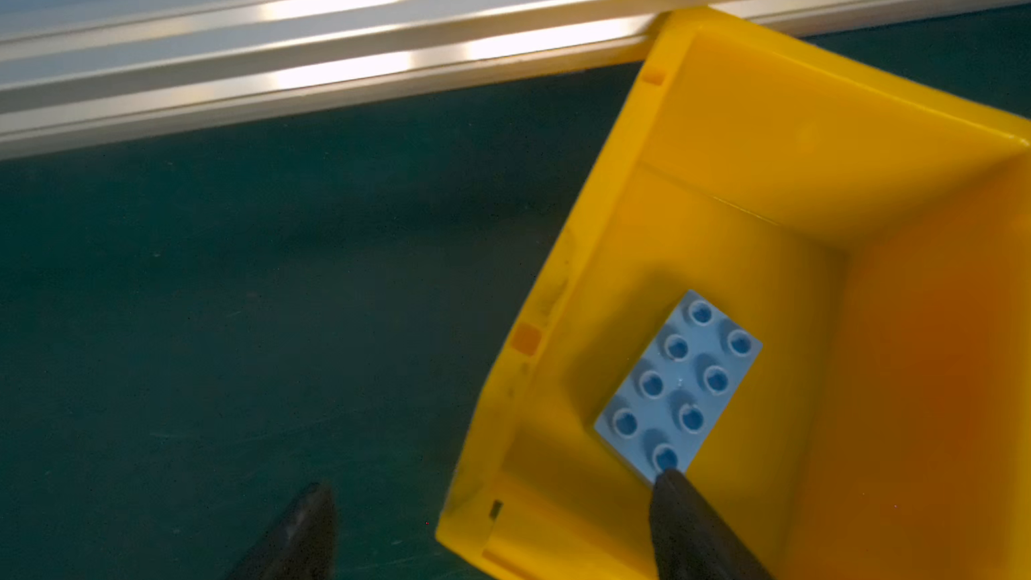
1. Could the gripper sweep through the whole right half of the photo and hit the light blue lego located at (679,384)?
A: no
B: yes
B
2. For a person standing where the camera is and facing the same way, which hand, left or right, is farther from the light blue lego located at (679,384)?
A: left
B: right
A
